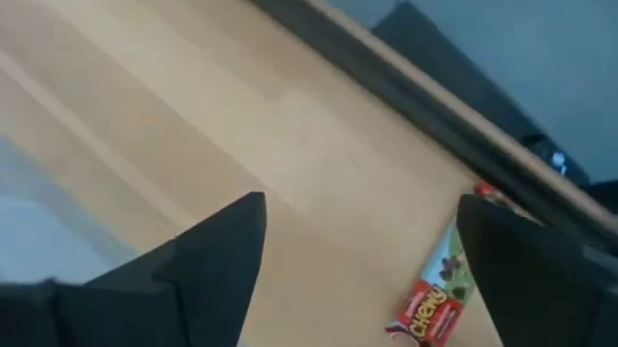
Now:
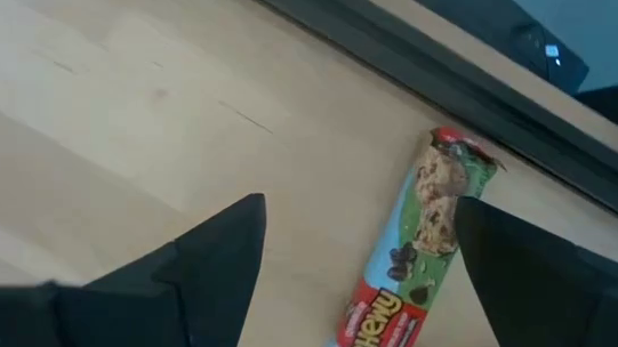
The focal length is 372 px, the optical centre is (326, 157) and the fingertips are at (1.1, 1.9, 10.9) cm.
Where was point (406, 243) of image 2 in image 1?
[453, 256]
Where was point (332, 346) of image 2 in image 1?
[395, 323]
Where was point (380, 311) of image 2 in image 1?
[432, 300]
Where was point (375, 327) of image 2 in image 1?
[427, 311]
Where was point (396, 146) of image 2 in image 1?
[449, 194]
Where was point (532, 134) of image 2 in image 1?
[538, 196]
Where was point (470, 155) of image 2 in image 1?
[497, 203]
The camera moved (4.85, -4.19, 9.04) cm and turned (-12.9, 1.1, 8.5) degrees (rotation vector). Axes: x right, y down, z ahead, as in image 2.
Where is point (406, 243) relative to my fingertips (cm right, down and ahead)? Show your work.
In image 1: (453, 256)
Lens distortion: small
Without the rotation = (453, 256) rotated by (12.9, -1.1, -8.5) degrees = (448, 152)
Disparity in y = 152 - 243 = -91 px
Pixels from centre = 152 - 157 = -5 px
Depth = (focal length · move down - pixels from centre · move ahead) / disparity = (372 · (-4.19) - (-5) · 9.04) / (-91) = (-1558.68 - (-45.2)) / (-91) = -1513.48 / (-91) = 16.6 cm
Right of the camera = (x - centre x) · depth / focal length = (406 - 326) · 16.6 / 372 = 3.6 cm
Down from the camera = (y - centre y) · depth / focal length = (243 - 157) · 16.6 / 372 = 3.8 cm
From the fingertips = (right, down, depth) - fingertips = (3.6, 3.8, 16.6) - (1.1, 1.9, 10.9) = (2.5, 1.9, 5.7) cm
Would the fingertips close on that exact spot? no
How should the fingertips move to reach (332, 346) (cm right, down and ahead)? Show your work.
In image 1: (395, 323)
Lens distortion: small
Without the rotation = (395, 323) rotated by (12.9, -1.1, -8.5) degrees = (399, 220)
Disparity in y = 220 - 346 = -126 px
Pixels from centre = 220 - 157 = 63 px
Depth = (focal length · move down - pixels from centre · move ahead) / disparity = (372 · (-4.19) - 63 · 9.04) / (-126) = (-1558.68 - 569.52) / (-126) = -2128.2 / (-126) = 16.9 cm
Right of the camera = (x - centre x) · depth / focal length = (332 - 326) · 16.9 / 372 = 0.3 cm
Down from the camera = (y - centre y) · depth / focal length = (346 - 157) · 16.9 / 372 = 8.6 cm
From the fingertips = (right, down, depth) - fingertips = (0.3, 8.6, 16.9) - (1.1, 1.9, 10.9) = (-0.8, 6.7, 6.0) cm
Would the fingertips close on that exact spot? no
